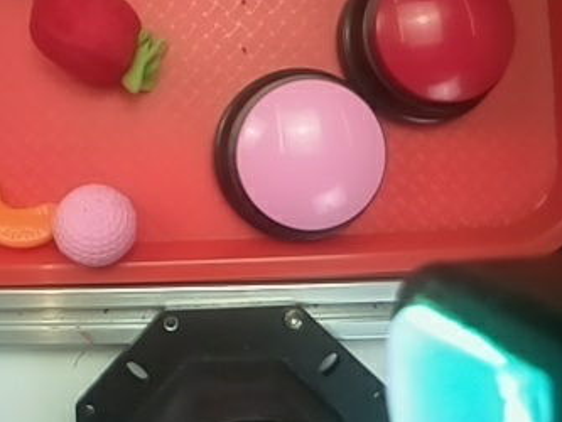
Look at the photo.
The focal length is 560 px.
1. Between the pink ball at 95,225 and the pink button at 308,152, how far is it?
10.6 cm.
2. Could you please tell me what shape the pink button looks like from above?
The pink button looks round from above.
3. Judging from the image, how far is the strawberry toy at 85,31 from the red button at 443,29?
16.8 cm.
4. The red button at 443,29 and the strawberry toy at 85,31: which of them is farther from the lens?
The red button.
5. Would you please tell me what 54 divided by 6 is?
54 divided by 6 is 9.
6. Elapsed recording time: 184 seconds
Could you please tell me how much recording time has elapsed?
The elapsed recording time is 184 seconds.
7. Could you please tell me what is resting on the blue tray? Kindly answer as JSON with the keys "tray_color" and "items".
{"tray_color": "red", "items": ["two dome-shaped buttons", "a dimpled ball", "a red toy with a green top", "an orange curved piece"]}
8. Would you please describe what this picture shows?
The picture shows a red tray holding a pink and a red dome-shaped button, a pink dimpled ball, a red toy with a green top and an orange curved piece, with black gripper hardware and a glossy teal object at the bottom.
